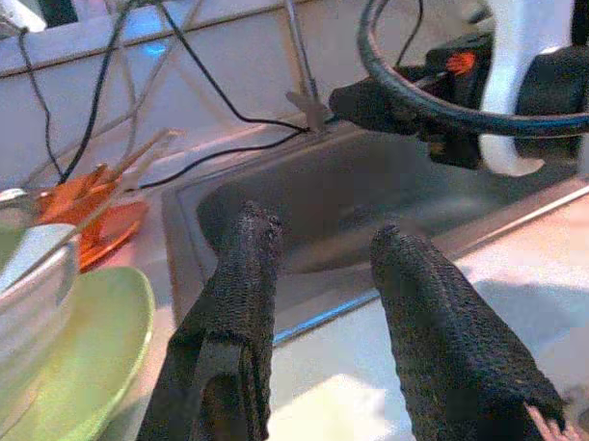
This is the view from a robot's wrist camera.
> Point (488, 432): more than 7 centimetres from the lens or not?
No.
